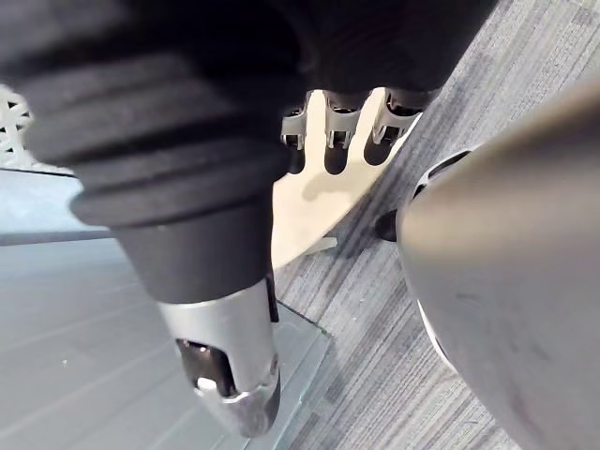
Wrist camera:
How far into the scene is pixel <376, 40>, counting from the camera? -> 6.0 centimetres
Along the viewing direction, how far away is pixel <67, 301>? -> 38.0 centimetres
Depth of pixel <84, 257> from the viewer? -> 49.0 centimetres
Depth comparison between pixel <17, 114> and pixel <62, 430>: which is farther? -> pixel <62, 430>
Which has the larger depth value, pixel <391, 178> or pixel <446, 48>? -> pixel <391, 178>
Roughly how far is pixel <391, 178> from pixel <446, 48> in the actual scene? -> 55.0 centimetres
Estimate how far pixel <67, 301> lies from pixel <84, 257> in the physical scene. -> 13.5 centimetres
